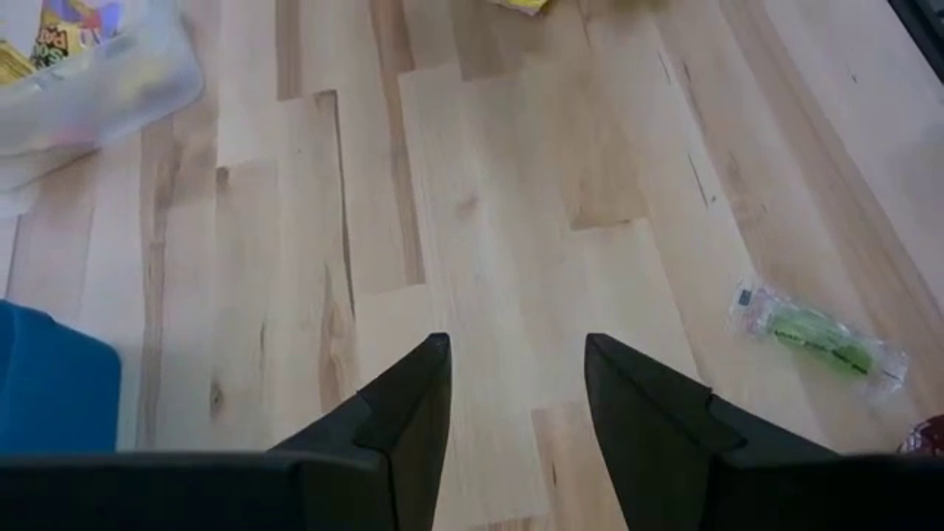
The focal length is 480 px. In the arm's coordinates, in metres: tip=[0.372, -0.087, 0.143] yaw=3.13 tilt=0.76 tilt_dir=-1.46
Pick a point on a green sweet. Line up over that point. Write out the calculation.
Green sweet: pixel (819, 332)
Going straight down, the gripper lands at: (530, 420)
Offset right in the picture ≈ 0.147 m
Offset up in the picture ≈ 0.040 m
Picture right, in the arm's axes = (cos(yaw), sin(yaw)) = (cos(3.13), sin(3.13)) = (-1.000, 0.012)
Picture up, in the arm's axes = (-sin(yaw), cos(yaw)) = (-0.012, -1.000)
Move = offset right × picture right + offset up × picture up = 0.147 × (-1.000, 0.012) + 0.040 × (-0.012, -1.000) = (-0.147, -0.038) m
Goal = tip + move = (0.372, -0.087) + (-0.147, -0.038) = (0.225, -0.125) m
Length of the move = √((-0.147)² + (-0.038)²) = 0.152 m
Lined up before the move (within 0.02 m)? 0.152 ≥ 0.02, so no
